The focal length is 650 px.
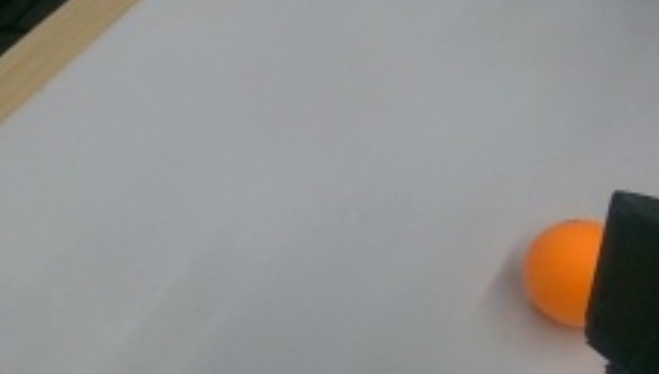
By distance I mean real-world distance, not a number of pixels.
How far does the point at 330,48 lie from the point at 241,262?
158 mm

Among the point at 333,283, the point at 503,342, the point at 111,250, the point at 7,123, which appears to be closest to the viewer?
the point at 503,342

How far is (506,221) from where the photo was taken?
0.311 metres

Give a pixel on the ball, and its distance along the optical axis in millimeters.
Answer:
[565,268], 251 millimeters

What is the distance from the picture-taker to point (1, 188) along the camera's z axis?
0.360m

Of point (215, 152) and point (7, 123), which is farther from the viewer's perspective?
point (7, 123)

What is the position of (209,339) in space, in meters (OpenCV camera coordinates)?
(-0.055, 0.069, 0.286)

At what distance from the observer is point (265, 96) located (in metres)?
0.383

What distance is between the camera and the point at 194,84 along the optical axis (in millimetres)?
397

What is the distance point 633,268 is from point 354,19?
1.169 feet

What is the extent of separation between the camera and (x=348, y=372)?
0.894 feet

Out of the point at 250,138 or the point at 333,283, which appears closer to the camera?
the point at 333,283

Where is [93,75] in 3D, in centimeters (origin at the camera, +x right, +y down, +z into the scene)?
(-16.0, -7.6, 41.6)

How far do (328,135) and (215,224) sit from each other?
80mm

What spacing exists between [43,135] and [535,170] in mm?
284

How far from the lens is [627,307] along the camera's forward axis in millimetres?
82

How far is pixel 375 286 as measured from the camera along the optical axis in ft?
0.971

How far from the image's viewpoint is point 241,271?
307mm
